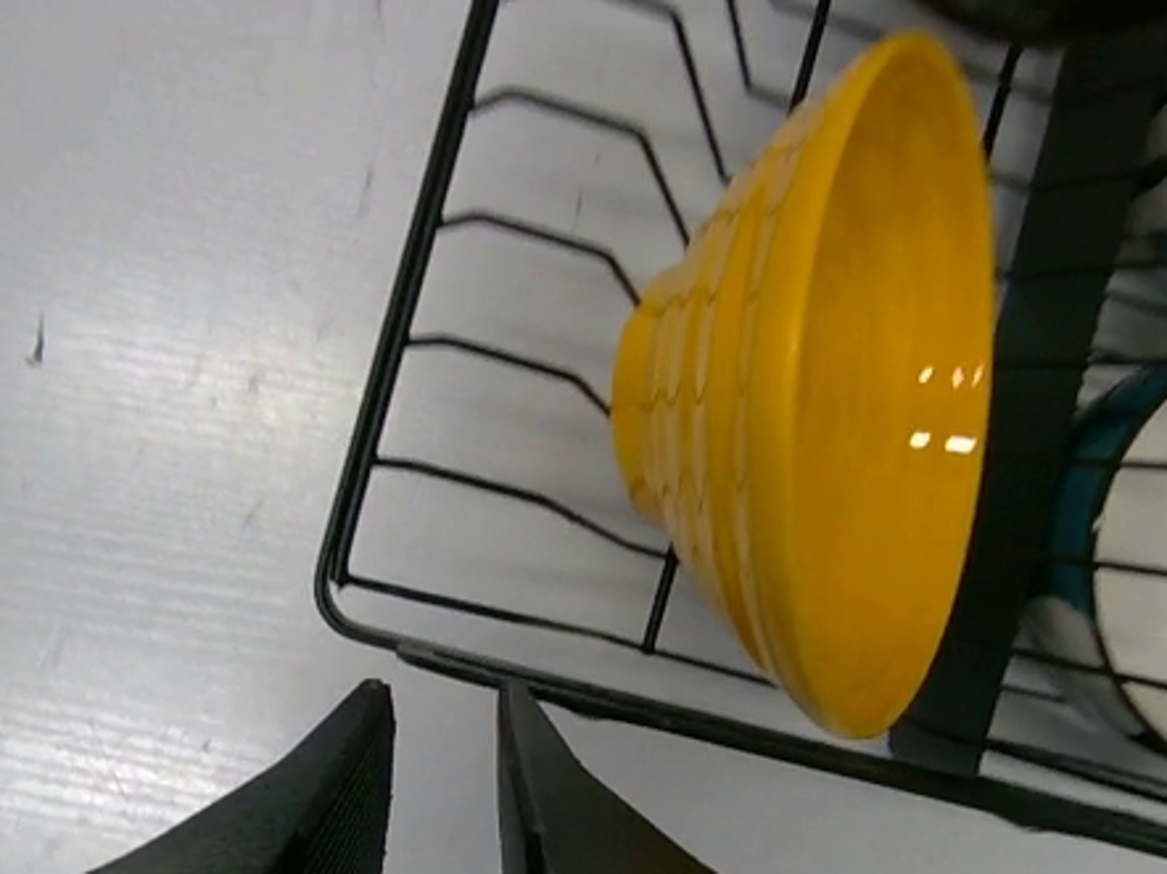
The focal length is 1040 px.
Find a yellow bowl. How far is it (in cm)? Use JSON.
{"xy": [835, 447], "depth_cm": 21.3}
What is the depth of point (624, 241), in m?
0.32
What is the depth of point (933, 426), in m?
0.22
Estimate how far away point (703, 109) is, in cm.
31.8
